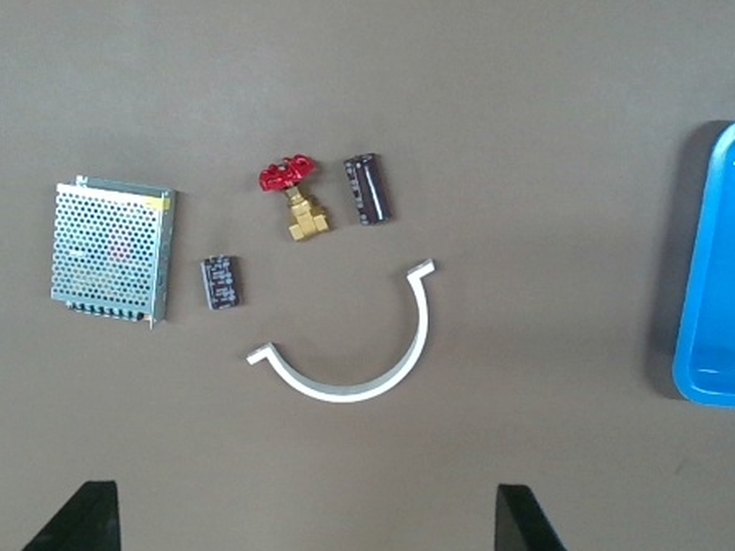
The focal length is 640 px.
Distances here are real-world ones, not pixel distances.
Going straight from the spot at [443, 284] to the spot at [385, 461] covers 7.5 in.
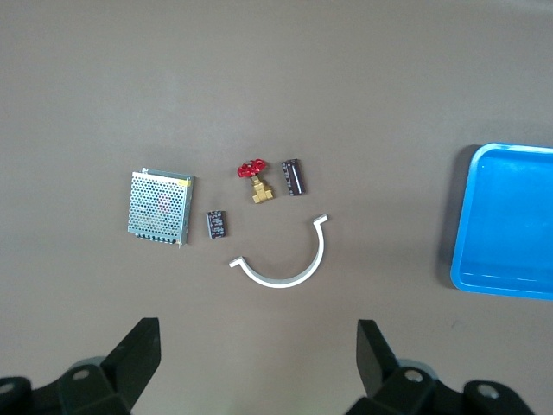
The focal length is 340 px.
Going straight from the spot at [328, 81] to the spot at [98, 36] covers 16.3 in.
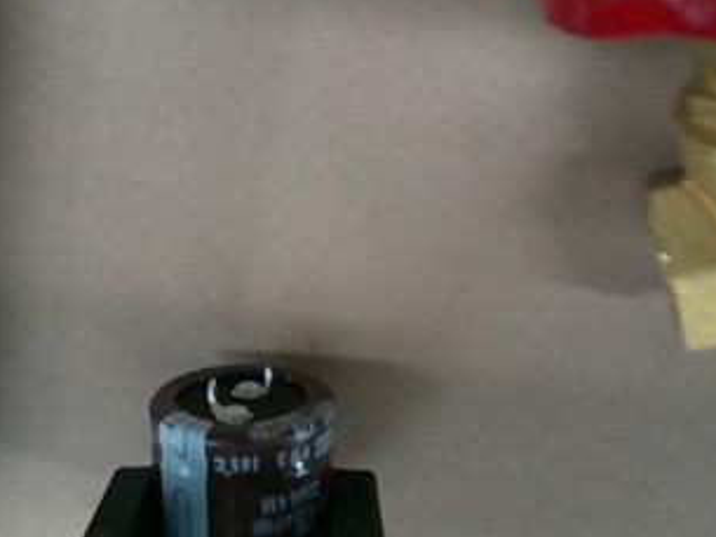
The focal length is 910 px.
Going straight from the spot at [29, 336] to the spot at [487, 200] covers 3.6 in.
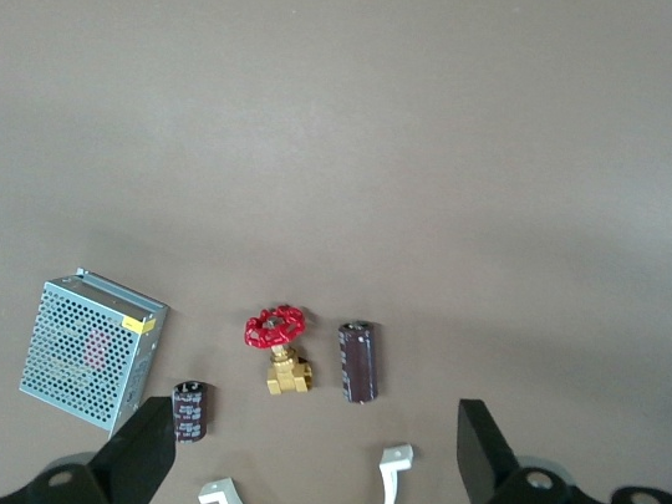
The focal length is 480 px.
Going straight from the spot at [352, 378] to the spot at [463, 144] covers 8.2 in.
